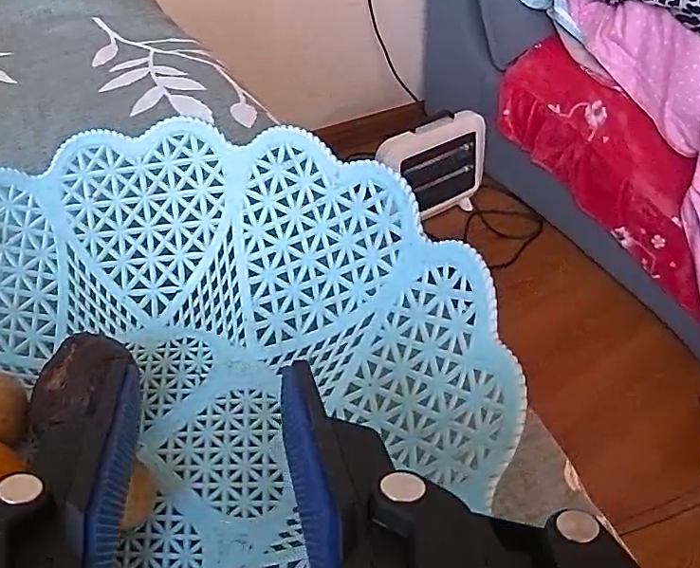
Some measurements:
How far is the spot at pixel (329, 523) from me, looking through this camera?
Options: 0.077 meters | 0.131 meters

0.077 meters

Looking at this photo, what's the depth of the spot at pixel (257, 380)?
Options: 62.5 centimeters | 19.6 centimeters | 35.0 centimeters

19.6 centimeters

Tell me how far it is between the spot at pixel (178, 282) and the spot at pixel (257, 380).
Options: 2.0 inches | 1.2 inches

2.0 inches

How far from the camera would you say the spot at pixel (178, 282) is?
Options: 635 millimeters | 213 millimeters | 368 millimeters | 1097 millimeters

213 millimeters

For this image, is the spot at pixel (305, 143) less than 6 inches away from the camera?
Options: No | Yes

No

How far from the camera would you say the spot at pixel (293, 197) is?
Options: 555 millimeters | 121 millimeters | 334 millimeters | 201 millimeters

201 millimeters

